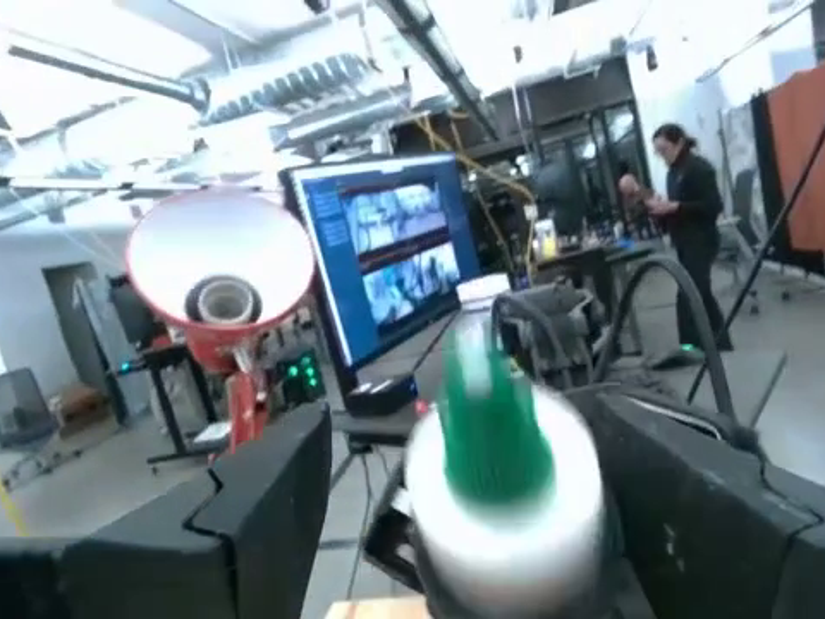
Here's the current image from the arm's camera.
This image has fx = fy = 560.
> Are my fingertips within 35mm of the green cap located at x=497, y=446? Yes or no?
Yes
